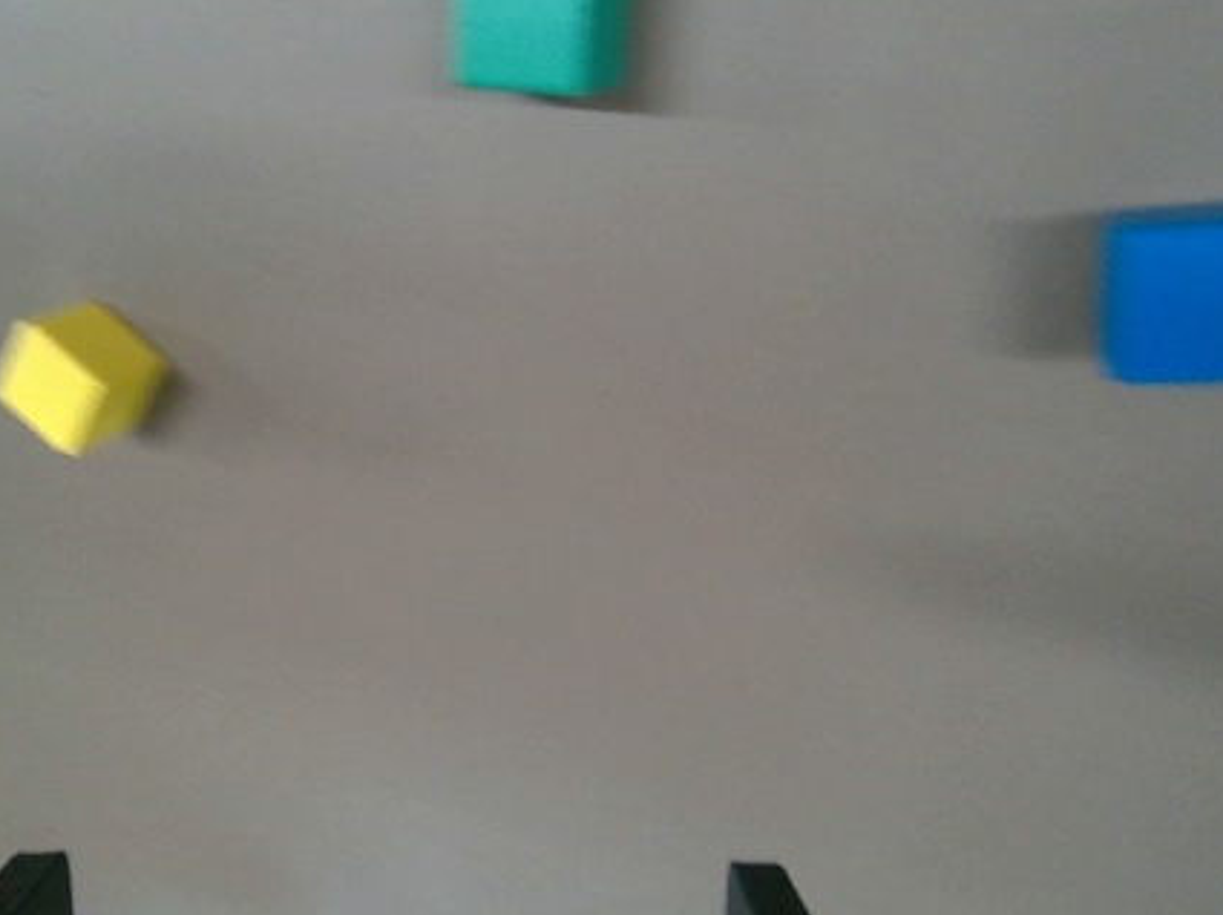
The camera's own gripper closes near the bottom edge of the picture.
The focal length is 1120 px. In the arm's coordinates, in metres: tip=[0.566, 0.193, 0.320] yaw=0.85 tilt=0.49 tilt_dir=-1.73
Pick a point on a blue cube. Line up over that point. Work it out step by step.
Blue cube: pixel (1210, 283)
Spot straight below the gripper: (785, 361)
Gap right in the image ≈ 0.129 m
Gap up in the image ≈ 0.049 m
Image right, in the arm's axes = (cos(yaw), sin(yaw)) = (cos(0.85), sin(0.85)) = (0.660, 0.751)
Image up, in the arm's axes = (-sin(yaw), cos(yaw)) = (-0.751, 0.660)
Move = gap right × image right + gap up × image up = 0.129 × (0.660, 0.751) + 0.049 × (-0.751, 0.660) = (0.048, 0.129) m
Goal = tip + move = (0.566, 0.193) + (0.048, 0.129) = (0.614, 0.322) m
Length of the move = √(0.048² + 0.129²) = 0.138 m
Already lined up (within 0.02 m)? 0.138 ≥ 0.02, so no
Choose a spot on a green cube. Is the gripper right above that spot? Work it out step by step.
Green cube: pixel (539, 4)
Spot straight below the gripper: (785, 361)
Gap right in the image ≈ -0.084 m
Gap up in the image ≈ 0.129 m
Image right, in the arm's axes = (cos(yaw), sin(yaw)) = (cos(0.85), sin(0.85)) = (0.660, 0.751)
Image up, in the arm's axes = (-sin(yaw), cos(yaw)) = (-0.751, 0.660)
Move = gap right × image right + gap up × image up = -0.084 × (0.660, 0.751) + 0.129 × (-0.751, 0.660) = (-0.152, 0.022) m
Goal = tip + move = (0.566, 0.193) + (-0.152, 0.022) = (0.414, 0.215) m
Length of the move = √((-0.152)² + 0.022²) = 0.154 m
Lined up (within 0.02 m)? 0.154 ≥ 0.02, so no
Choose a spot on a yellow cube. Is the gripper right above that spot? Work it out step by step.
Yellow cube: pixel (79, 375)
Spot straight below the gripper: (785, 361)
Gap right in the image ≈ -0.316 m
Gap up in the image ≈ -0.026 m
Image right, in the arm's axes = (cos(yaw), sin(yaw)) = (cos(0.85), sin(0.85)) = (0.660, 0.751)
Image up, in the arm's axes = (-sin(yaw), cos(yaw)) = (-0.751, 0.660)
Move = gap right × image right + gap up × image up = -0.316 × (0.660, 0.751) + (-0.026) × (-0.751, 0.660) = (-0.189, -0.254) m
Goal = tip + move = (0.566, 0.193) + (-0.189, -0.254) = (0.377, -0.061) m
Length of the move = √((-0.189)² + (-0.254)²) = 0.317 m
Lined up (within 0.02 m)? 0.317 ≥ 0.02, so no
